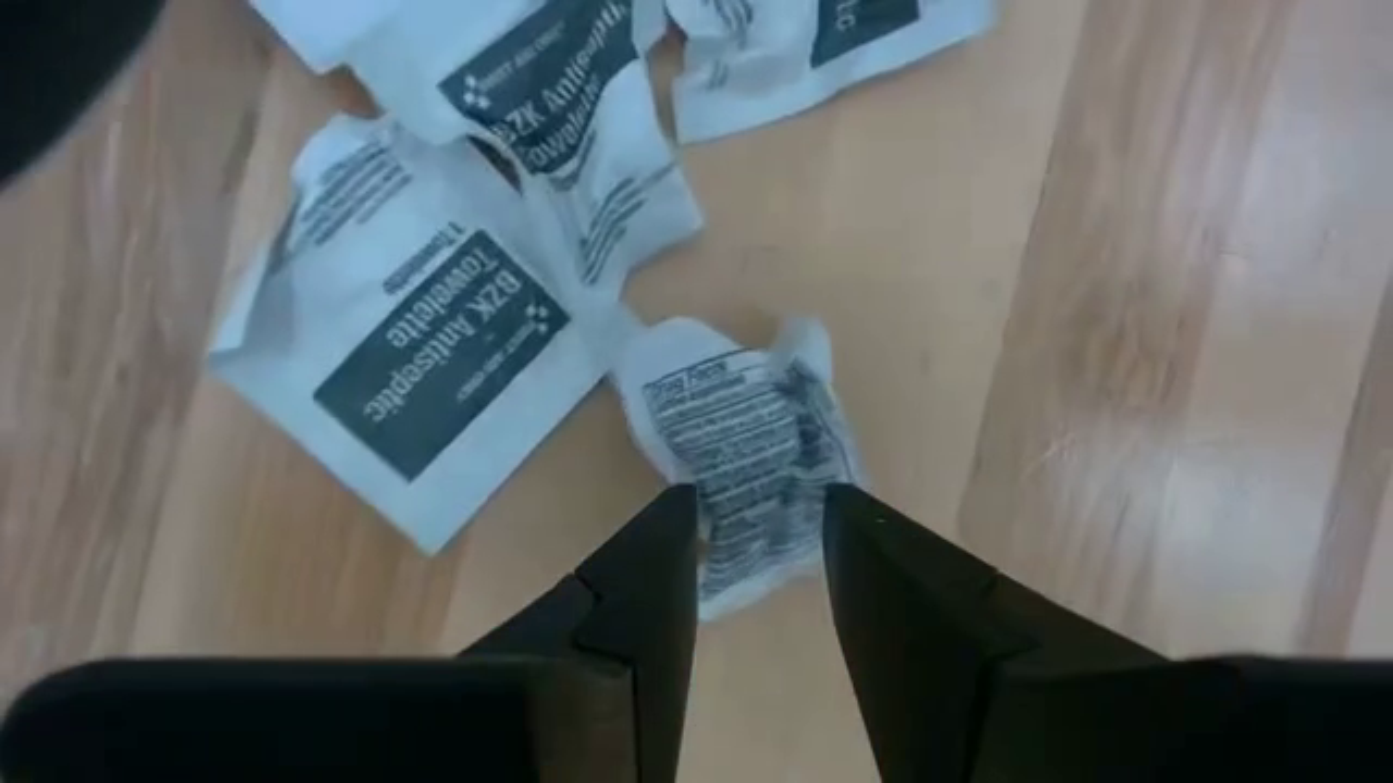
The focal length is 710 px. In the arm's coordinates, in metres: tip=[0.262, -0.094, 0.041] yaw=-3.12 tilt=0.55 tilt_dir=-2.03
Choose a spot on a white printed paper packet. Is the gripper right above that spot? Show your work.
White printed paper packet: pixel (399, 340)
Where the gripper would land: (759, 520)
Offset right in the picture ≈ -0.055 m
Offset up in the picture ≈ 0.027 m
Picture right, in the arm's axes = (cos(yaw), sin(yaw)) = (cos(-3.12), sin(-3.12)) = (-1.000, -0.022)
Picture up, in the arm's axes = (-sin(yaw), cos(yaw)) = (0.022, -1.000)
Move = offset right * picture right + offset up * picture up = -0.055 * (-1.000, -0.022) + 0.027 * (0.022, -1.000) = (0.056, -0.026) m
New position = tip + move = (0.262, -0.094) + (0.056, -0.026) = (0.318, -0.120) m
Length of the move = sqrt(0.056^2 + (-0.026)^2) = 0.062 m
Lined up (within 0.02 m)? 0.062 >= 0.02, so no
